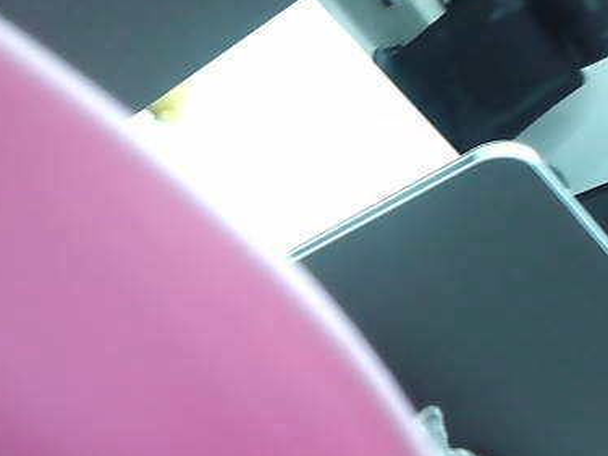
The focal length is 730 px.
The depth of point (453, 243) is 25 in.
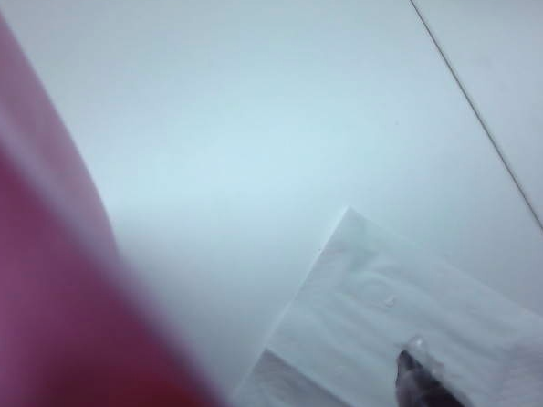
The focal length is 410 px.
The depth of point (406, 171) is 10 in.
